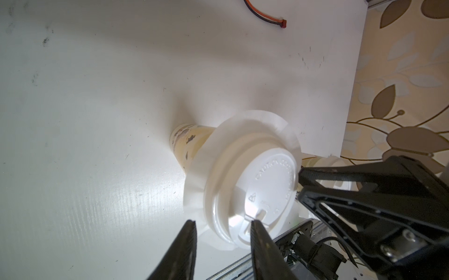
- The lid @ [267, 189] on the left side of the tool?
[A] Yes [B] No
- [B]
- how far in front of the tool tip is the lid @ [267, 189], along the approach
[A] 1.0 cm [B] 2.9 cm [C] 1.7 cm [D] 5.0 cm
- [B]
